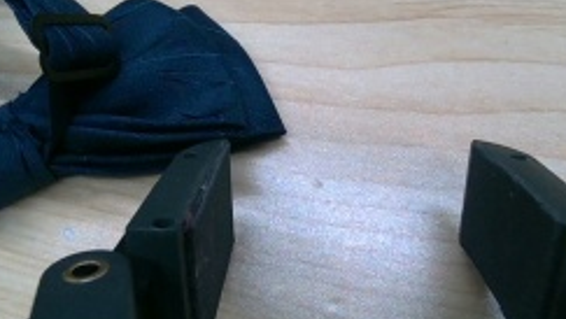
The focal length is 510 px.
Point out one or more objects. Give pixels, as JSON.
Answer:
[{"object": "navy bow tie", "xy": [105, 103]}]

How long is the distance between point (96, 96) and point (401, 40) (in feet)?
0.260

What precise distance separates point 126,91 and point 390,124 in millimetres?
62

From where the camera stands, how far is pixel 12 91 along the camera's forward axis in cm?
13.2

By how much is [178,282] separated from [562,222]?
5.2 cm

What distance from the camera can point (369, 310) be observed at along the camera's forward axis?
0.102m

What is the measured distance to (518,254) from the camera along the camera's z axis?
2.95 inches

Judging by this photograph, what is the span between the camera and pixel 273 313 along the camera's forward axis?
0.103 m

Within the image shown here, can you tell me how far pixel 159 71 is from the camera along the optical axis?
0.118 m

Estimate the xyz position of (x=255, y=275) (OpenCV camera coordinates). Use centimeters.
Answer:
(-0.6, 2.5, 10.7)

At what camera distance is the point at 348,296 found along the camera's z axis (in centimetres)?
10.4

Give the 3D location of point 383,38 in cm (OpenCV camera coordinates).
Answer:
(2.8, -3.3, 13.8)

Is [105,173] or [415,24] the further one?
[415,24]

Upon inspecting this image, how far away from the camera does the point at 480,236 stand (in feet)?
0.286

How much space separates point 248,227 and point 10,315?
0.166 ft

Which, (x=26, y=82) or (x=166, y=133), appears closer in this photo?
(x=166, y=133)

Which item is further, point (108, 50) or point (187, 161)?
point (108, 50)

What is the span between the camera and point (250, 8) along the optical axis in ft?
0.474
